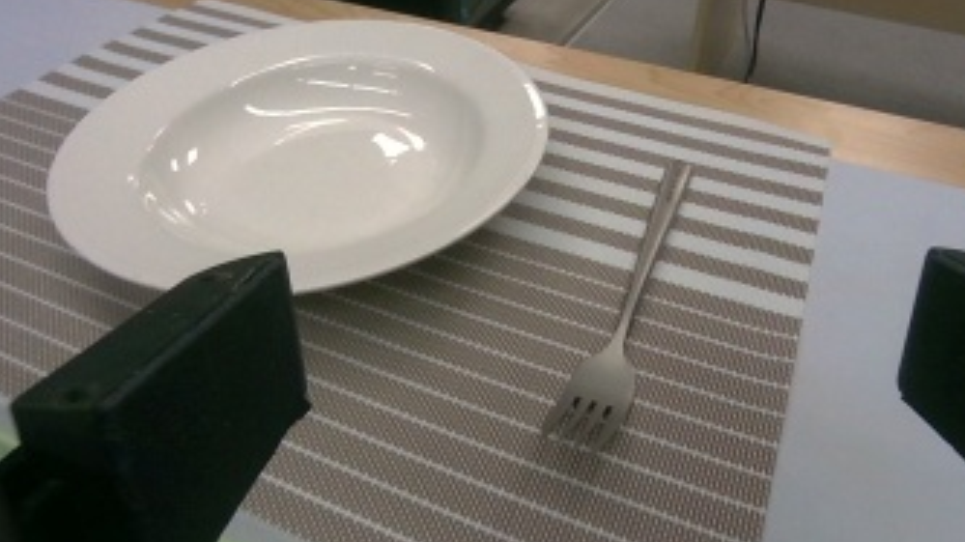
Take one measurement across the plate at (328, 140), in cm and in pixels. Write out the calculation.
True size ≈ 20.7 cm
Opposite edges: (50, 213), (543, 104)
Size in pixels = √((543 - 50)² + (213 - 104)²) = 505 px
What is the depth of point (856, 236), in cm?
29.5
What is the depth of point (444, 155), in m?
0.313
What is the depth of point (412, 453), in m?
0.214
